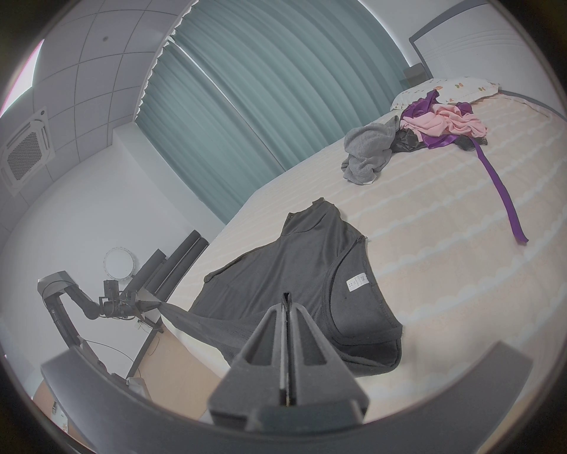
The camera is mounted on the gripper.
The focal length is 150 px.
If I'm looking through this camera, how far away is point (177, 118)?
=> 1.64 meters.
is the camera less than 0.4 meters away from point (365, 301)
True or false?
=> True.
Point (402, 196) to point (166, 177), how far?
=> 3.02 meters.
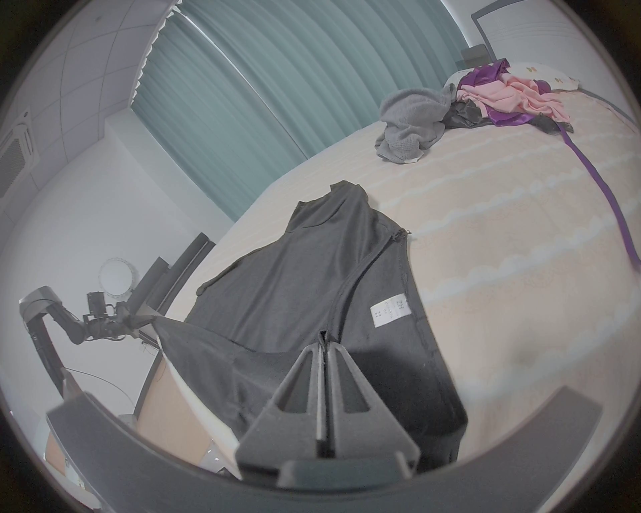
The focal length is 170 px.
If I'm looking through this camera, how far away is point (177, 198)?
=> 1.90 meters.
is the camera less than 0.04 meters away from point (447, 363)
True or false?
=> False.
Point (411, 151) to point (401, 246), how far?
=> 0.22 meters.
